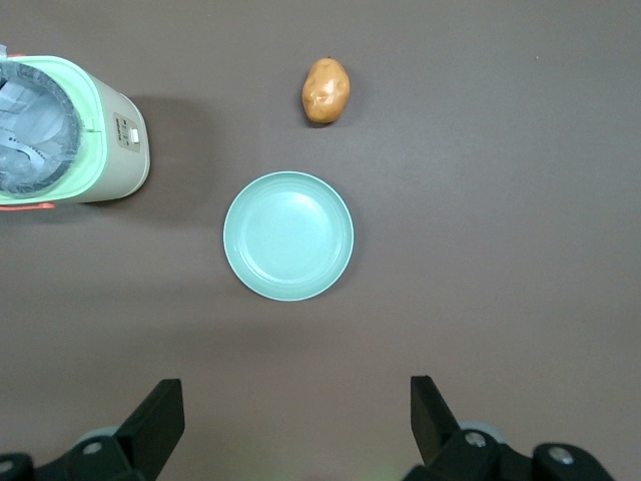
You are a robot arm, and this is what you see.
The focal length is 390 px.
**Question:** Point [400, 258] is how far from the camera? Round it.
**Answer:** approximately 62 centimetres

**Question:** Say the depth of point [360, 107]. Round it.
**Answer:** approximately 60 centimetres

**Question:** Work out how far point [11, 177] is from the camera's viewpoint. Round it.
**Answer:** approximately 43 centimetres

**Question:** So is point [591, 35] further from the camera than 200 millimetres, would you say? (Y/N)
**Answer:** Y

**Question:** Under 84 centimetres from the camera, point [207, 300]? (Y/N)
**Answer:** Y

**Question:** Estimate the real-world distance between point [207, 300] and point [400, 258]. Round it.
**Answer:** approximately 32 centimetres

